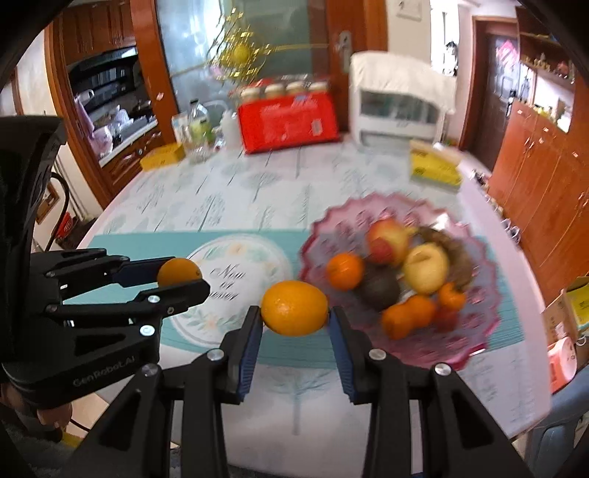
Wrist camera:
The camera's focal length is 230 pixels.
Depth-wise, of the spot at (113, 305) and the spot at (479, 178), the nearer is the spot at (113, 305).
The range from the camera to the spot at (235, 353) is 3.2 in.
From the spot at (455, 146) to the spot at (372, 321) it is 135.2 in.
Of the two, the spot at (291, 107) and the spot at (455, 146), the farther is the spot at (455, 146).
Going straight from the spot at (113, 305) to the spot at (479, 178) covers 102.8 in.
